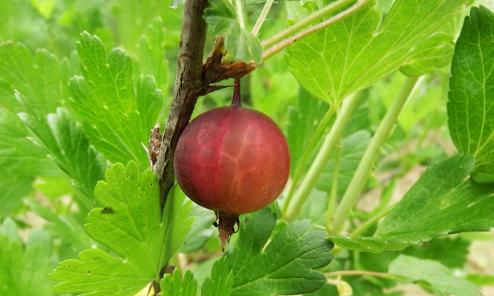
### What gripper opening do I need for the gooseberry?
16 mm.

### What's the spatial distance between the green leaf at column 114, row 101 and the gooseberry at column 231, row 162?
34 mm.

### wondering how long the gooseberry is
24 mm.

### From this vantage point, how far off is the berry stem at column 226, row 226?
100 mm.

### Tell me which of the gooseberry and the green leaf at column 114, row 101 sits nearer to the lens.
The gooseberry.

